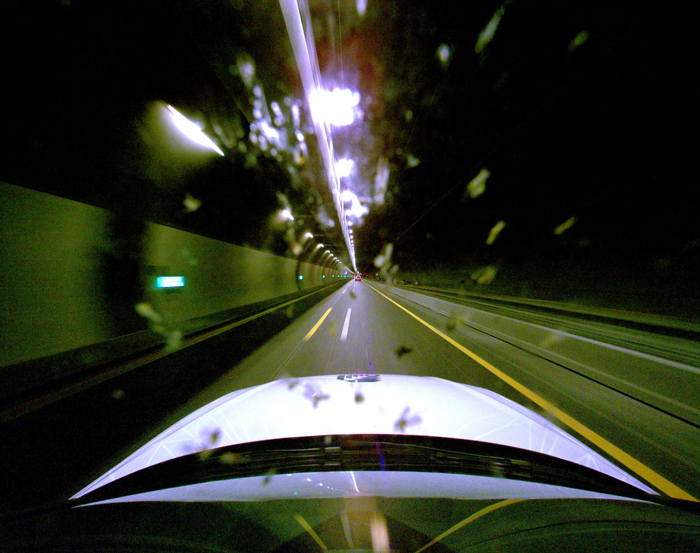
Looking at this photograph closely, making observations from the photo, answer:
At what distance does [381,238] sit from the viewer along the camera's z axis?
44277 mm

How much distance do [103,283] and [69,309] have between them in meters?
0.95

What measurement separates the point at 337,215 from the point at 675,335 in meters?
13.3

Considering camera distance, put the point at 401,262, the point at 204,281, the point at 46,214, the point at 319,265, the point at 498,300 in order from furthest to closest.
1. the point at 401,262
2. the point at 319,265
3. the point at 498,300
4. the point at 204,281
5. the point at 46,214

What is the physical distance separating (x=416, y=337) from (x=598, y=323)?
589 cm

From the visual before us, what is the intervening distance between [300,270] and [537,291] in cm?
2089

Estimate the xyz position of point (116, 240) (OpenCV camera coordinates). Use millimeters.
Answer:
(-5966, -841, 6545)

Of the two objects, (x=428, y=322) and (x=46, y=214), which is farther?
(x=428, y=322)

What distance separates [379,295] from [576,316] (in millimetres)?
12157

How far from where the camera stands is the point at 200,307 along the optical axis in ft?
32.0

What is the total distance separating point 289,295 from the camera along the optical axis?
20.6 meters

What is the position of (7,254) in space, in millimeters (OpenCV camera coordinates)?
(-5965, -348, 4499)

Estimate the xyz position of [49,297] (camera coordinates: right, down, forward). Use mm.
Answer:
(-5953, 435, 5101)

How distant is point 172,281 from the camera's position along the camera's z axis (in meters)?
8.48

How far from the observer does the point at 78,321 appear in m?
5.51

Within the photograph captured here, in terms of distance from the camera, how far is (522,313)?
9.95 m

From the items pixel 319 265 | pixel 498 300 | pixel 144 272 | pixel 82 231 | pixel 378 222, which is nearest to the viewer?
pixel 82 231

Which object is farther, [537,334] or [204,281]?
[204,281]

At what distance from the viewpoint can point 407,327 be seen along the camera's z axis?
24.9 feet

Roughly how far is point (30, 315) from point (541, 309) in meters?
14.9

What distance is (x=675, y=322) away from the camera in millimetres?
7598

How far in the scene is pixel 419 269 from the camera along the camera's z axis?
44545mm

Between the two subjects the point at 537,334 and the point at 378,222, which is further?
the point at 378,222
